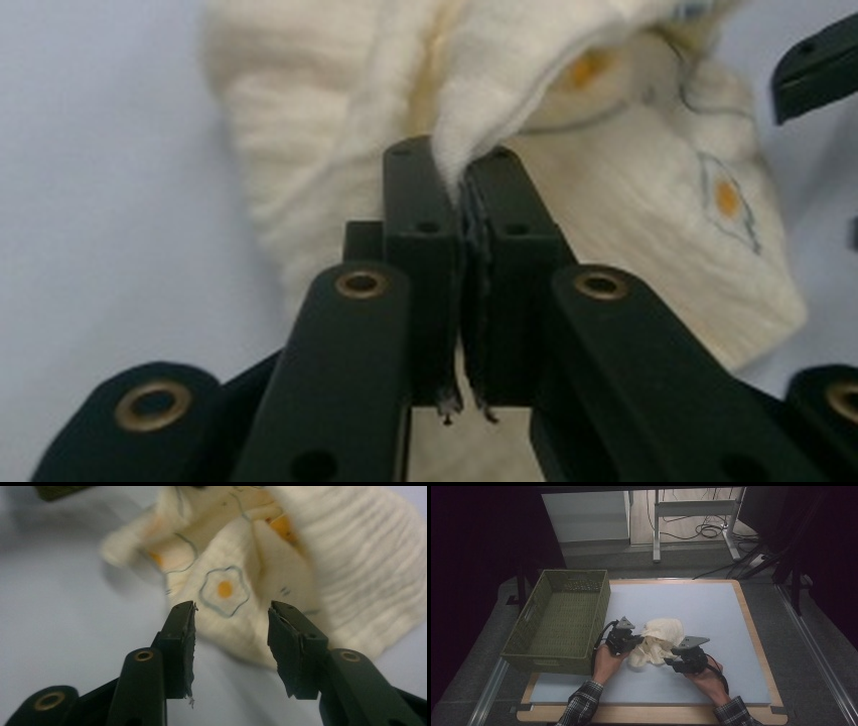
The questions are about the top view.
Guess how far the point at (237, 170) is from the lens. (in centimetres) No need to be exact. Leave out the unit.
17
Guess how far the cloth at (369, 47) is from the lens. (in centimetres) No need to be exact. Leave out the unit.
15
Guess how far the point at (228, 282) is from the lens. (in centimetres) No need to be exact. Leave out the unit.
15
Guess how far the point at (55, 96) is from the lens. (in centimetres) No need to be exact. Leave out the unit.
17
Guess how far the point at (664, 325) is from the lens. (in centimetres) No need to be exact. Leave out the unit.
7
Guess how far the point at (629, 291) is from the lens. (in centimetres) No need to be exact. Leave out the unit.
8
